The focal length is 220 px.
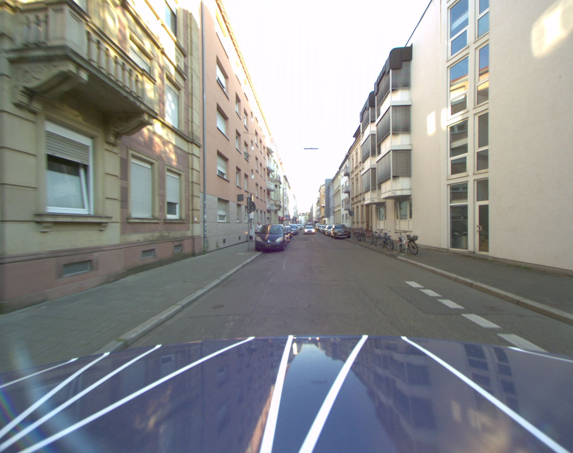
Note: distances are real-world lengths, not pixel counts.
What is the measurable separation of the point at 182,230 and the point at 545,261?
39.7 ft

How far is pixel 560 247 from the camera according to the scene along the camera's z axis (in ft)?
18.8

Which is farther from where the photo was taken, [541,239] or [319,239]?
[319,239]

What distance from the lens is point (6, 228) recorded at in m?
3.75

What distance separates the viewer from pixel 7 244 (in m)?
3.77

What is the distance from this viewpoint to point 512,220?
279 inches

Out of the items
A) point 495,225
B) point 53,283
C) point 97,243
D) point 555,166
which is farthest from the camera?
point 495,225

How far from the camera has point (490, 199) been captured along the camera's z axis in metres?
7.90

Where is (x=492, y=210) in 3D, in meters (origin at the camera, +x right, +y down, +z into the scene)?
(7.53, -0.57, 7.87)

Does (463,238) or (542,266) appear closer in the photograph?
(542,266)

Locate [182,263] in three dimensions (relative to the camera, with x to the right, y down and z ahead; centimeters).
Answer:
(-415, 147, 883)

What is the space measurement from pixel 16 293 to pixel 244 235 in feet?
46.4

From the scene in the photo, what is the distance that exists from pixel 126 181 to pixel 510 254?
40.3 ft

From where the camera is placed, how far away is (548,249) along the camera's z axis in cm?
601

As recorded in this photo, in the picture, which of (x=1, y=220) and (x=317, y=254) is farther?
(x=317, y=254)

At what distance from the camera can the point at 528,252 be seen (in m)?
6.58

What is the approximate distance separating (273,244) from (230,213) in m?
4.17

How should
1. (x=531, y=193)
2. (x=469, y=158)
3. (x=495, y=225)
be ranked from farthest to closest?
(x=469, y=158)
(x=495, y=225)
(x=531, y=193)

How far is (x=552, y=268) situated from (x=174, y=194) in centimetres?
1250

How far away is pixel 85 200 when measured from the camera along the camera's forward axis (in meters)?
5.21

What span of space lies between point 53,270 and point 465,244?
15.2 m

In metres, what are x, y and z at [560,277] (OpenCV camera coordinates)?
(7.34, 1.35, 5.75)

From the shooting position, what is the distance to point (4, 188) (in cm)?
372
